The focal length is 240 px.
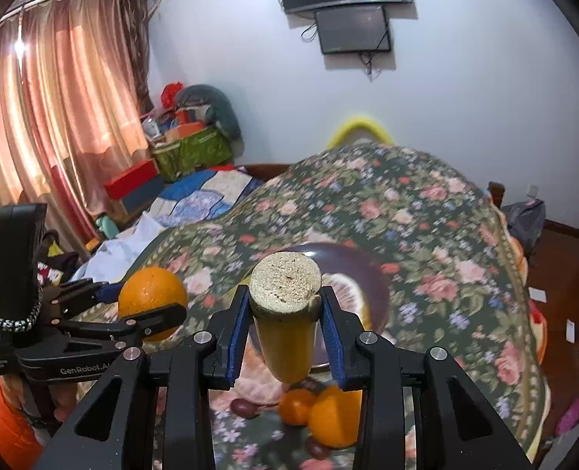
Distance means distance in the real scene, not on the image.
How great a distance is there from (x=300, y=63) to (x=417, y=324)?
4.905 feet

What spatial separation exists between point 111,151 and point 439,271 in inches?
76.82

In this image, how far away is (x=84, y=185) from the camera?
120.4cm

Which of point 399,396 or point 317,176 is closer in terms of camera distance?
point 399,396

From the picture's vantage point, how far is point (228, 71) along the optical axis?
53.96 inches

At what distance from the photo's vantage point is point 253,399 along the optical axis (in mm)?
188

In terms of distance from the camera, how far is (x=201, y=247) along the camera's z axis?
402mm

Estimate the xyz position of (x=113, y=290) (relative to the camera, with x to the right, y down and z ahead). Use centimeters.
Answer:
(-16.3, 5.2, 17.2)

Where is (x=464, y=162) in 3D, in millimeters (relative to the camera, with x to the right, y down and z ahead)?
(1067, -441, 1110)

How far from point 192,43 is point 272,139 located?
1073 millimetres

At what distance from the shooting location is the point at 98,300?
0.520 ft

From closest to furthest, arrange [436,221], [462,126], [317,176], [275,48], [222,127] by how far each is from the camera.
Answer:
[436,221] → [317,176] → [462,126] → [275,48] → [222,127]

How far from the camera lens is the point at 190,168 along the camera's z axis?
4.863 feet

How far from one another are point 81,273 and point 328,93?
1.54 metres

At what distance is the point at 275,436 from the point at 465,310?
0.868ft

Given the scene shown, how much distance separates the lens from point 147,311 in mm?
139

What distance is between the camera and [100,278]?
1.833 ft

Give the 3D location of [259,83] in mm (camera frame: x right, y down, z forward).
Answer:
(-197, -1026, 1366)

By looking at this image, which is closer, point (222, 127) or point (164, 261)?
point (164, 261)

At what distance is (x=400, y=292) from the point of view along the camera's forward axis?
278 millimetres

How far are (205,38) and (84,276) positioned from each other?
1.73 meters

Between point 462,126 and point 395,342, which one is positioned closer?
point 395,342

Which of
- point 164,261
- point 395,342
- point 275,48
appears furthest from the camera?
point 275,48
